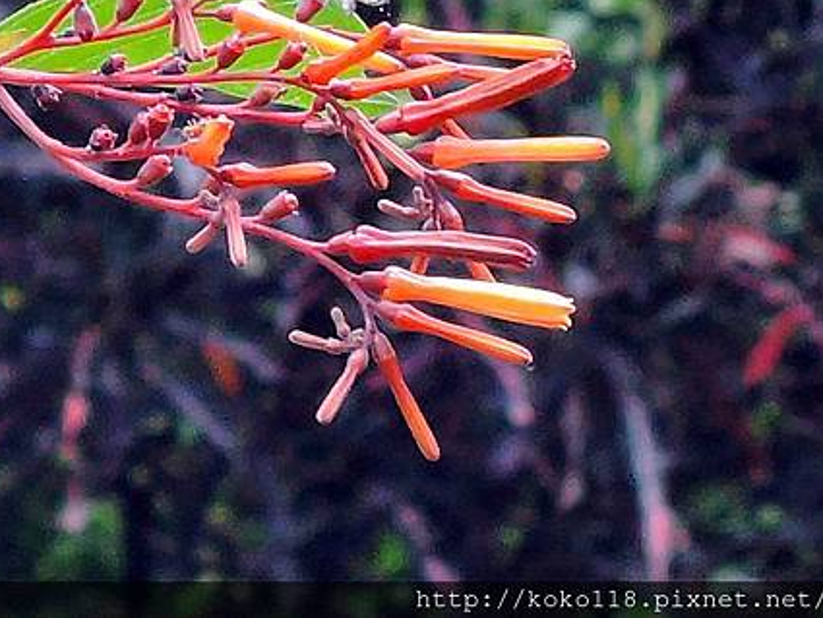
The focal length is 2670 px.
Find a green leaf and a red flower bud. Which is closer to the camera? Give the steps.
Green leaf: pixel (159, 39), depth: about 34.9 cm
Red flower bud: pixel (347, 57), depth: about 31.3 cm
Compare the depths: 31.3 < 34.9
Closer: red flower bud
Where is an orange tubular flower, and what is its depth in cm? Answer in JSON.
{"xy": [430, 247], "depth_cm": 31.7}
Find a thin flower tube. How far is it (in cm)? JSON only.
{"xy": [477, 297], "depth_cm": 31.6}
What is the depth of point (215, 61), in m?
0.34
